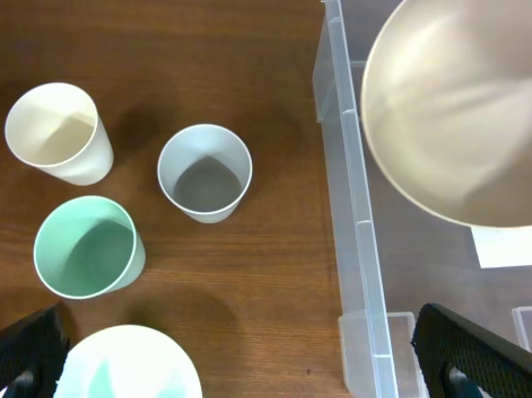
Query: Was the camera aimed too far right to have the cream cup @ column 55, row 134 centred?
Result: yes
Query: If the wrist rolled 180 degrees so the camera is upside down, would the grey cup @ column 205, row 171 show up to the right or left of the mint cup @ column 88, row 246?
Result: left
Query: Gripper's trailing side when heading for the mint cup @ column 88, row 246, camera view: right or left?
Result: right
